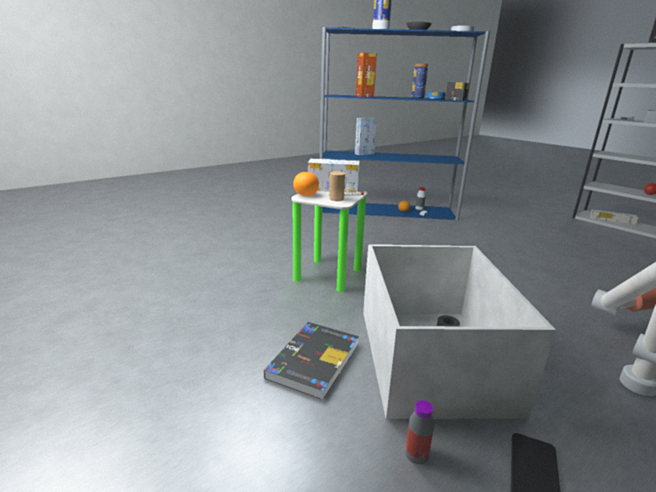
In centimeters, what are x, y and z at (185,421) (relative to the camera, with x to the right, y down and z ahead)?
(-28.4, 35.1, 79.7)

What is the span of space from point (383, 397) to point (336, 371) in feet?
0.407

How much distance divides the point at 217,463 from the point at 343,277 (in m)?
0.683

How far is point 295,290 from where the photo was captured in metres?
1.298

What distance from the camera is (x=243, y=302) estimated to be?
1.223 meters

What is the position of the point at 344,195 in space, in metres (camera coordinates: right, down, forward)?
(0.054, -0.163, 1.288)

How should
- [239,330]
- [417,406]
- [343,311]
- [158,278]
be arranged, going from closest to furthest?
[417,406], [239,330], [343,311], [158,278]

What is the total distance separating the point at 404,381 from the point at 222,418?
373mm

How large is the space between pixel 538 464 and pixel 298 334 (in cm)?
57.8

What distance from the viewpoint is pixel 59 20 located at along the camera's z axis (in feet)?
7.194

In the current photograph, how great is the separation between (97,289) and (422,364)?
3.426 feet

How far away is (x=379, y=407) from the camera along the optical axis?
845 millimetres

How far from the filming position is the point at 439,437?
0.780 m

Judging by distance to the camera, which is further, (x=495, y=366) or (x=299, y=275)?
(x=299, y=275)

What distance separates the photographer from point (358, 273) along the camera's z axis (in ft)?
4.679

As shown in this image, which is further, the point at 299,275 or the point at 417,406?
the point at 299,275

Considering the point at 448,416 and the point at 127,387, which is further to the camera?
the point at 127,387

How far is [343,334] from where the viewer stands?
40.90 inches

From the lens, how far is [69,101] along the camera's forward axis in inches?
91.88

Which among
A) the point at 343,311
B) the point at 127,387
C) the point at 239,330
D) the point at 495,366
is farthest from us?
the point at 343,311

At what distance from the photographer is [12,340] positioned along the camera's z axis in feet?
3.339

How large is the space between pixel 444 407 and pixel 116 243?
138.7 cm

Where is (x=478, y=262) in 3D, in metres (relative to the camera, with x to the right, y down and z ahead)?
(0.404, 0.045, 1.074)
